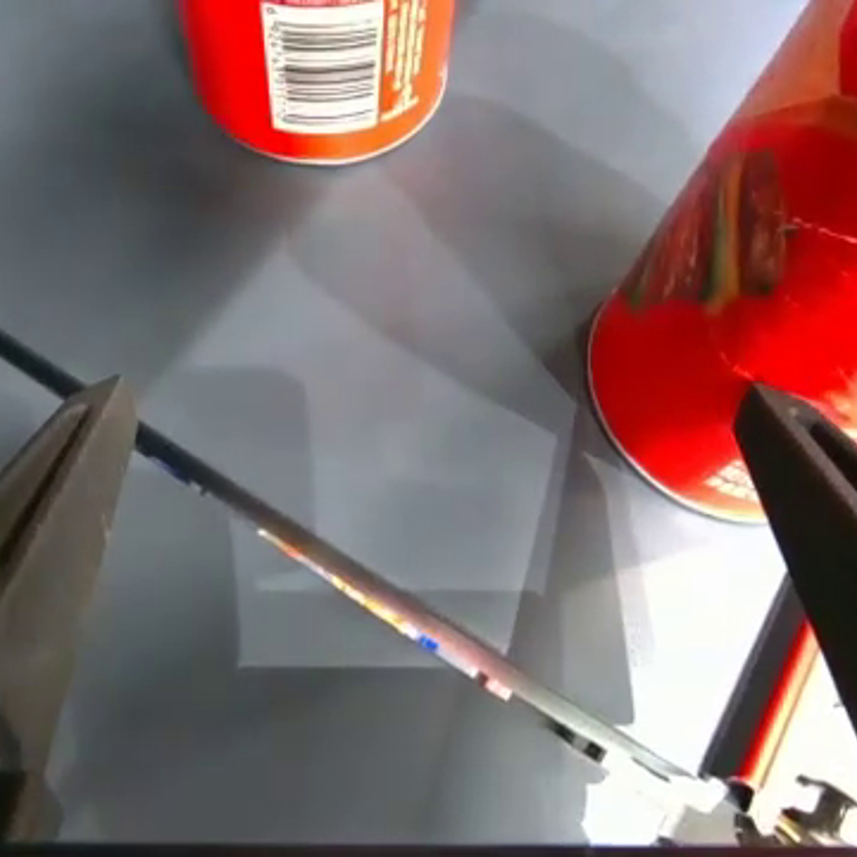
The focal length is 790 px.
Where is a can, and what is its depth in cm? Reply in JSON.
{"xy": [317, 70], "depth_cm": 17.1}
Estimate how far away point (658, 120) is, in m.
0.209
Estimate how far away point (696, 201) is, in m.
0.132
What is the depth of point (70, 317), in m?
0.181
